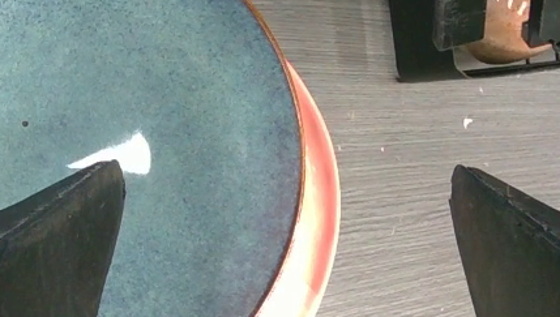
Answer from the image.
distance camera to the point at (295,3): 34.1 cm.
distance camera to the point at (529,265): 10.0 cm.
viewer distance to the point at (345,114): 36.1 cm.
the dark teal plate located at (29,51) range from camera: 22.6 cm.
